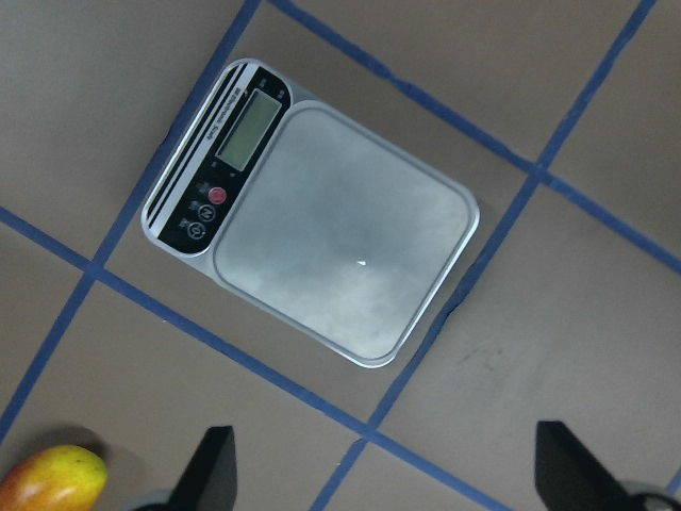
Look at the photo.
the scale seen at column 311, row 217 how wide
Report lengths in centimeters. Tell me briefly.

Just about 14.1 centimeters.

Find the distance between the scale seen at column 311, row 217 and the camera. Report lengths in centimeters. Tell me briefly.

Approximately 33.0 centimeters.

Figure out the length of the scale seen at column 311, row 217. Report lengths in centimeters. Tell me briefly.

Maybe 20.1 centimeters.

